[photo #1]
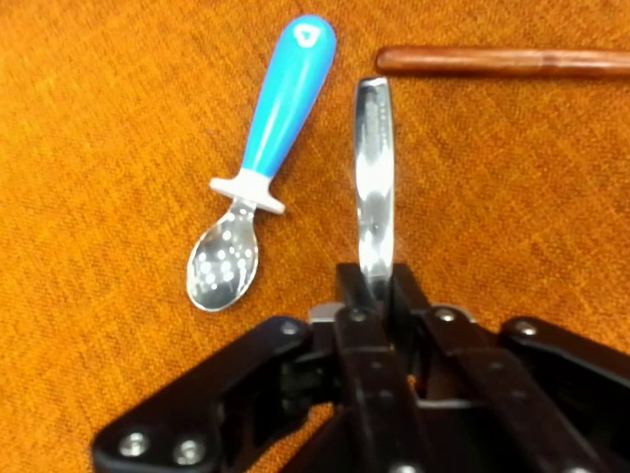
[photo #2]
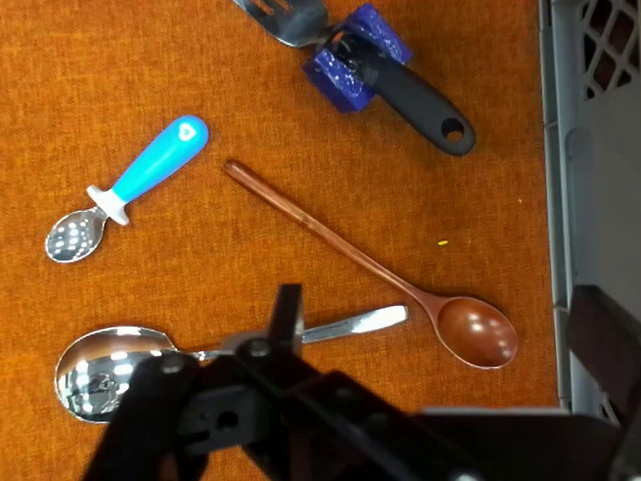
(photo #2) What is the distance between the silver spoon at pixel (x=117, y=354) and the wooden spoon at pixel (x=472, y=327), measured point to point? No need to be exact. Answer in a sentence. Between the silver spoon at pixel (x=117, y=354) and the wooden spoon at pixel (x=472, y=327), the distance is 23 cm.
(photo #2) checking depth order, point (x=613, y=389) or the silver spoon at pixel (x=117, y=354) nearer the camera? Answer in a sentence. When point (x=613, y=389) and the silver spoon at pixel (x=117, y=354) are compared by distance to the camera, the closer is point (x=613, y=389).
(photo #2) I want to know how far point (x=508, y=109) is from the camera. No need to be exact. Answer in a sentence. Looking through the camera, point (x=508, y=109) is about 33 cm away.
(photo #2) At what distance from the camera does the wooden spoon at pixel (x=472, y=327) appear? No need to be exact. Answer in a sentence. The range from the camera to the wooden spoon at pixel (x=472, y=327) is 33 cm.
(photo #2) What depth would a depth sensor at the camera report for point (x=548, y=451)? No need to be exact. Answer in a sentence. Looking through the camera, point (x=548, y=451) is about 8 cm away.
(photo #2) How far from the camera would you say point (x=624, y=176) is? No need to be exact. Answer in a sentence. From the lens, point (x=624, y=176) is about 27 cm away.
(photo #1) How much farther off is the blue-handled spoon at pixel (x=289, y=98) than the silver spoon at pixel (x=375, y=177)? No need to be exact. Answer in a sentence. The blue-handled spoon at pixel (x=289, y=98) is farther from the camera than the silver spoon at pixel (x=375, y=177) by 4 cm.
